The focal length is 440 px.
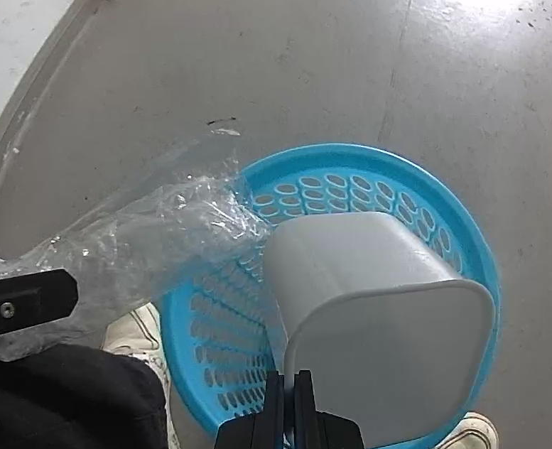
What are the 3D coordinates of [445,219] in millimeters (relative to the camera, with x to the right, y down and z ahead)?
(139, -7, 341)

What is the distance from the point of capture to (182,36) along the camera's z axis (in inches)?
32.23

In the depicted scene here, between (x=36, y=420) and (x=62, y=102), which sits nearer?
(x=36, y=420)

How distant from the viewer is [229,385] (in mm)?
376

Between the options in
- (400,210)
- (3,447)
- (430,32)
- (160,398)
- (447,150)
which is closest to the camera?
(3,447)

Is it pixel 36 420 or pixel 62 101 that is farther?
pixel 62 101

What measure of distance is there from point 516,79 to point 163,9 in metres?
0.730

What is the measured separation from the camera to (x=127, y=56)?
828mm

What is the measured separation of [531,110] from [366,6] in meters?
0.368

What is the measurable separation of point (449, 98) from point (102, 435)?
67.4 centimetres

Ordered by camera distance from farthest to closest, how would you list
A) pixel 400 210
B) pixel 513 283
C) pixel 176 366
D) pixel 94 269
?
pixel 513 283, pixel 400 210, pixel 176 366, pixel 94 269

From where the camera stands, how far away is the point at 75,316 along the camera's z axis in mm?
159

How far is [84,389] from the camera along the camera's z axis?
0.332 metres

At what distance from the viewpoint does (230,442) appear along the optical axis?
0.088 metres

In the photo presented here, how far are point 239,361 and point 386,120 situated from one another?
0.438 meters

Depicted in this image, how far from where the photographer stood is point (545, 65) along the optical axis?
2.148 feet

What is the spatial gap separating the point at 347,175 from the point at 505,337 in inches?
12.98

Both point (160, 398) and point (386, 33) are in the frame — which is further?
point (386, 33)

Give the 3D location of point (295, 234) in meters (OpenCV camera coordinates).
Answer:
(0.007, 0.003, 0.145)

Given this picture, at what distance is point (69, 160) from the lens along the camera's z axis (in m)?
0.752

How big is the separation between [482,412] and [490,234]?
0.245 metres

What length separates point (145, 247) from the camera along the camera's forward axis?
6.70 inches

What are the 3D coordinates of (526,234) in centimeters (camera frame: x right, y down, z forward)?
(35.8, 0.5, 55.5)
